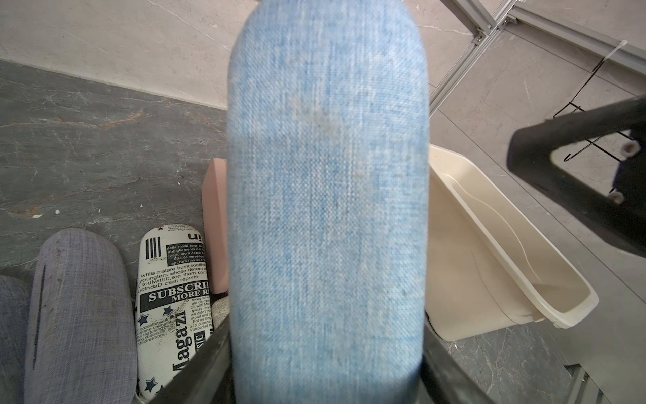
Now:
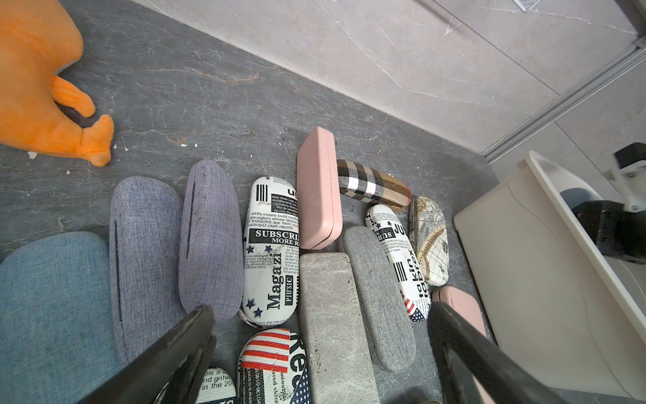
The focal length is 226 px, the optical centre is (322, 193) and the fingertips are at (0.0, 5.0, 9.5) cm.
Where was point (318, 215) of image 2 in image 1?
[223, 254]
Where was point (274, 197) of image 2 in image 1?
[170, 248]
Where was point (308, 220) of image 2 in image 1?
[216, 262]
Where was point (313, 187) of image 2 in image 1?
[216, 224]
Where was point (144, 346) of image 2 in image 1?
out of view
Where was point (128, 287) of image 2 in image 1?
out of view
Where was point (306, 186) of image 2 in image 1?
[211, 224]
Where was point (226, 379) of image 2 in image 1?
out of view
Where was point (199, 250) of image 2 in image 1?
[50, 353]
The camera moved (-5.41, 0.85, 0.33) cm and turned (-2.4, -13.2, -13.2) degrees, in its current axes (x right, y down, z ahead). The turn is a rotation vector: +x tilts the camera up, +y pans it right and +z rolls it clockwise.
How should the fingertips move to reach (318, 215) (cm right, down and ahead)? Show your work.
In image 1: (223, 254)
Lens distortion: small
Without the rotation = (223, 254) rotated by (2.4, 13.2, 13.2) degrees = (271, 223)
Shift in x = 271 - 318 = -47 px
Pixels from centre = 271 - 322 = -51 px
Depth = (focal length * move right - pixels from centre * move ahead) / shift = (226 * (-5.41) - (-51) * 0.33) / (-47) = (-1222.66 - (-16.83)) / (-47) = -1205.83 / (-47) = 25.7 cm
Right of the camera = (x - centre x) * depth / focal length = (318 - 322) * 25.7 / 226 = -0.5 cm
Down from the camera = (y - centre y) * depth / focal length = (215 - 193) * 25.7 / 226 = 2.5 cm
Offset = (right, down, depth) - fingertips = (-0.5, 2.5, 25.7) - (0.0, 5.0, 9.5) = (-0.5, -2.5, 16.2) cm
Would closing now pinch that exact spot? no
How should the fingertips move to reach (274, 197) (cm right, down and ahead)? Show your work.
In image 1: (170, 248)
Lens distortion: small
Without the rotation = (170, 248) rotated by (2.4, 13.2, 13.2) degrees = (231, 206)
Shift in x = 231 - 274 = -43 px
Pixels from centre = 231 - 322 = -91 px
Depth = (focal length * move right - pixels from centre * move ahead) / shift = (226 * (-5.41) - (-91) * 0.33) / (-43) = (-1222.66 - (-30.03)) / (-43) = -1192.63 / (-43) = 27.7 cm
Right of the camera = (x - centre x) * depth / focal length = (274 - 322) * 27.7 / 226 = -5.9 cm
Down from the camera = (y - centre y) * depth / focal length = (197 - 193) * 27.7 / 226 = 0.5 cm
Offset = (right, down, depth) - fingertips = (-5.9, 0.5, 27.7) - (0.0, 5.0, 9.5) = (-5.9, -4.5, 18.2) cm
Would closing now pinch that exact spot? no
